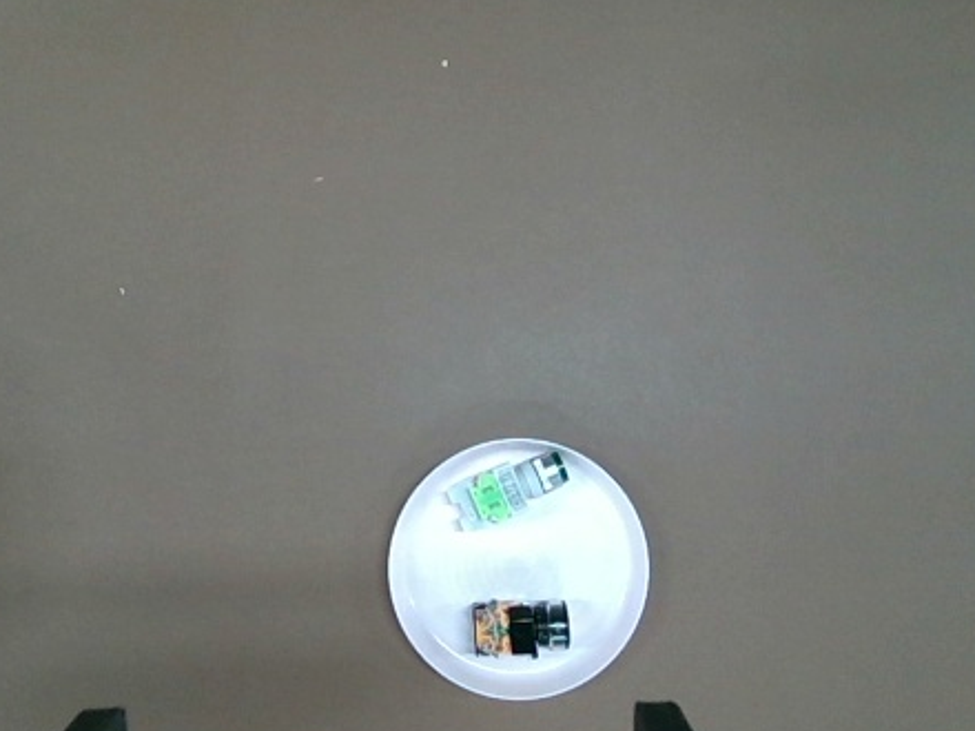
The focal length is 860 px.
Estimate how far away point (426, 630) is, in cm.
61.4
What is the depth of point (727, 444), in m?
0.627
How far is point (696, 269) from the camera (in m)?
0.633
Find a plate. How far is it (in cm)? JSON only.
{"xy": [577, 550], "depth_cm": 62.1}
